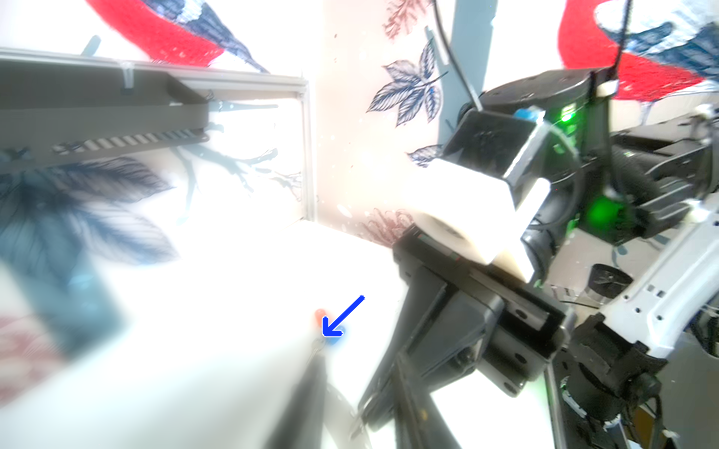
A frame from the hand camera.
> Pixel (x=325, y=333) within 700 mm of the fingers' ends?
Yes.
